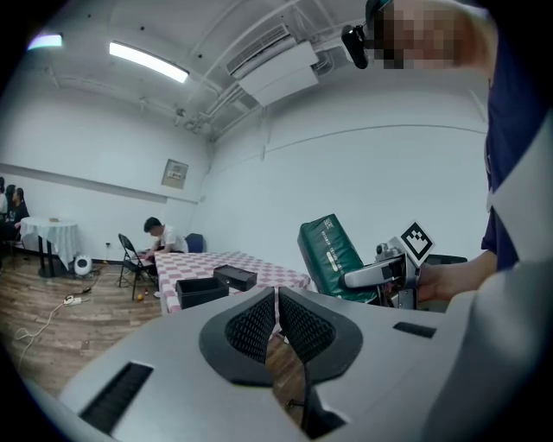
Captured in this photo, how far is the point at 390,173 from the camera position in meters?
0.81

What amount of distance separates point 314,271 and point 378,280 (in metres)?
0.10

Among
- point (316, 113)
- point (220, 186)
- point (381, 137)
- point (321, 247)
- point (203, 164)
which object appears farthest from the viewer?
point (203, 164)

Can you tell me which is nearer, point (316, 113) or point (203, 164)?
point (316, 113)

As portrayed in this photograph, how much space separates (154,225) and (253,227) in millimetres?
1398

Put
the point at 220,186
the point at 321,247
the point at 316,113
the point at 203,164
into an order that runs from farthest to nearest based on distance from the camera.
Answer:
the point at 203,164 > the point at 220,186 > the point at 316,113 > the point at 321,247

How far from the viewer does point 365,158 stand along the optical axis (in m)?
0.93

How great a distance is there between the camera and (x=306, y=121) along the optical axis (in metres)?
1.34

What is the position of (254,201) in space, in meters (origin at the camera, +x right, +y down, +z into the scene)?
(-0.275, -0.258, 1.645)

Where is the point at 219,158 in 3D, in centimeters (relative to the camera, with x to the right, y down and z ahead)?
(-120.7, -134.9, 248.7)

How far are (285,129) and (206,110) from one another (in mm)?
1723

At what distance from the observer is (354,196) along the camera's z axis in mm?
973

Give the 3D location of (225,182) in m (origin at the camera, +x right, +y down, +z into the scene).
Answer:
(-0.868, -0.682, 2.136)

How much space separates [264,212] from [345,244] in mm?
1351

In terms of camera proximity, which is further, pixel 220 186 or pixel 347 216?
pixel 220 186

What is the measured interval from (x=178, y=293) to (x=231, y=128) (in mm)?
3003

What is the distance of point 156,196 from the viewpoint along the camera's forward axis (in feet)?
6.69

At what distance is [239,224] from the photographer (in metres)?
1.76

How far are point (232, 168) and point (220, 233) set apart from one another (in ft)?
3.65

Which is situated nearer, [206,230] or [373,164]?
[373,164]

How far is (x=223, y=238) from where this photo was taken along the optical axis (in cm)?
196.0

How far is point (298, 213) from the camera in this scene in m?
1.26

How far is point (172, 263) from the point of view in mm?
819
